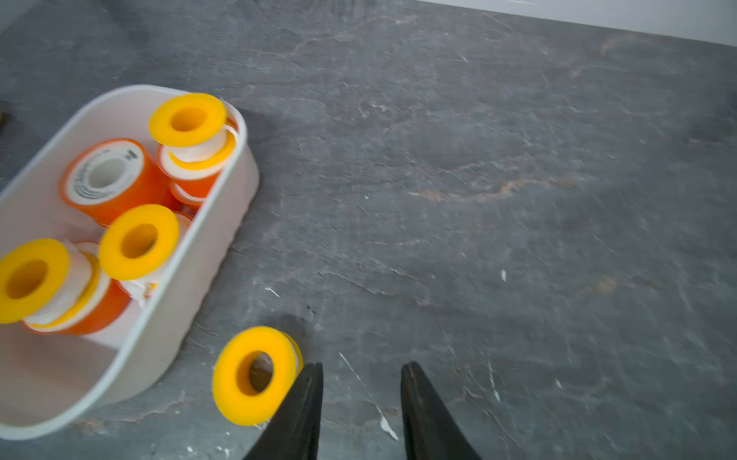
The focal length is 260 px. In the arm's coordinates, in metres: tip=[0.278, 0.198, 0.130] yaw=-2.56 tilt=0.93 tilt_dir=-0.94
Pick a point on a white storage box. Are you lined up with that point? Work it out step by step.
White storage box: at (180, 319)
Going straight down, the gripper lands at: (371, 372)
Gap right in the picture ≈ -0.144 m
Gap up in the picture ≈ 0.032 m
Picture right, in the arm's axes = (cos(yaw), sin(yaw)) = (cos(-2.56), sin(-2.56)) = (-0.836, -0.549)
Picture up, in the arm's axes = (-sin(yaw), cos(yaw)) = (0.549, -0.836)
Move = gap right × picture right + gap up × picture up = -0.144 × (-0.836, -0.549) + 0.032 × (0.549, -0.836) = (0.138, 0.052) m
Target = tip + move = (0.278, 0.198) + (0.138, 0.052) = (0.416, 0.250) m
Distance to move = √(0.138² + 0.052²) = 0.147 m
Lined up (within 0.02 m)? 0.147 ≥ 0.02, so no
